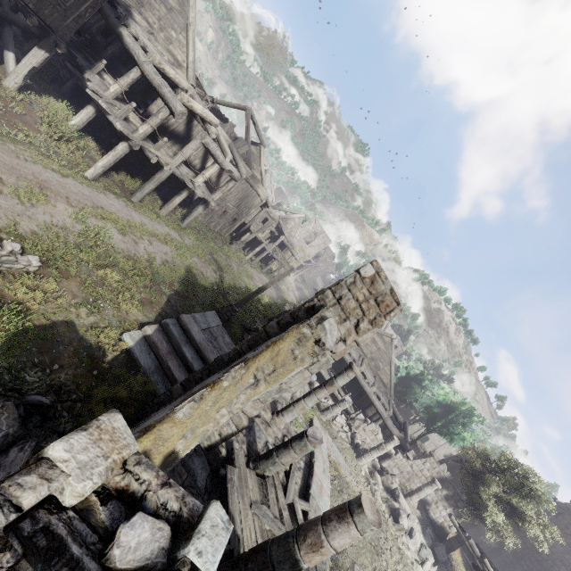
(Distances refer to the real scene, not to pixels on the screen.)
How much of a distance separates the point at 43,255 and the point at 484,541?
37129 mm

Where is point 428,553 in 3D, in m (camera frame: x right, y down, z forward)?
(7.57, 14.17, 15.09)

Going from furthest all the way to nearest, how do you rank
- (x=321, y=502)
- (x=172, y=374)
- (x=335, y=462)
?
(x=335, y=462) → (x=321, y=502) → (x=172, y=374)

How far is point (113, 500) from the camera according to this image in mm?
2234

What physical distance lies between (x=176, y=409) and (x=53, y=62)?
20360 mm

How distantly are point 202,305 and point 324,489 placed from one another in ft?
31.0

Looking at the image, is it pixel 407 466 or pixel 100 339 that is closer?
pixel 100 339

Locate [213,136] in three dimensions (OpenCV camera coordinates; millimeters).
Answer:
(-3569, -7426, 14188)

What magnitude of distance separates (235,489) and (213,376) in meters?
3.12

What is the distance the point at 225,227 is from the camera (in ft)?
90.0

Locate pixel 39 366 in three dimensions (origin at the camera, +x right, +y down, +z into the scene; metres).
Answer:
(-5.15, 1.69, 5.98)

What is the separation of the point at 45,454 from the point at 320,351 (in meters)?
4.43

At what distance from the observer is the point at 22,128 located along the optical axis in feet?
32.4

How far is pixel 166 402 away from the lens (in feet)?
23.2

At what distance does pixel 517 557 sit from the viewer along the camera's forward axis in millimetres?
22156

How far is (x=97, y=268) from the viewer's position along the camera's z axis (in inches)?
355

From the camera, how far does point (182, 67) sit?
14383mm

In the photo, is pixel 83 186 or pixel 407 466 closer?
pixel 83 186

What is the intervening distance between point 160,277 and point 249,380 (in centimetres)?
822

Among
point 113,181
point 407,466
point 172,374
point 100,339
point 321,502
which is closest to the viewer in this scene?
point 100,339

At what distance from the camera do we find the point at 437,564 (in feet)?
51.6

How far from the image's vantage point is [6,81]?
10492mm

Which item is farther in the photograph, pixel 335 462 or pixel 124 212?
pixel 335 462
